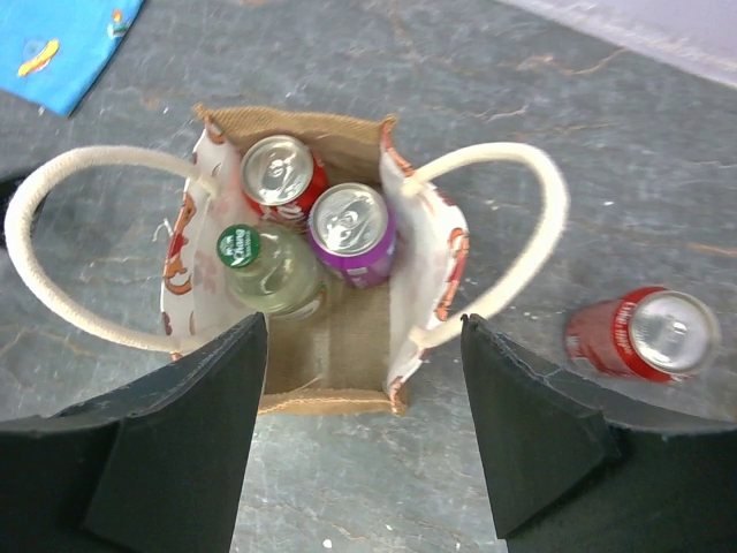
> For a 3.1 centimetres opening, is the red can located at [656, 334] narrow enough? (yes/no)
no
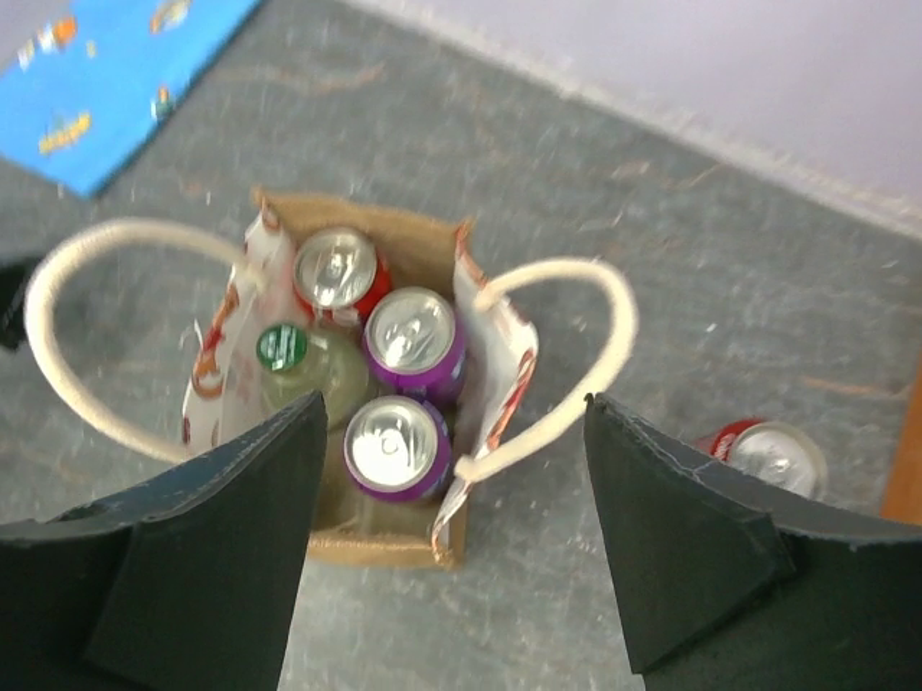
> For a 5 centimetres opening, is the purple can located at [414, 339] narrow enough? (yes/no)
no
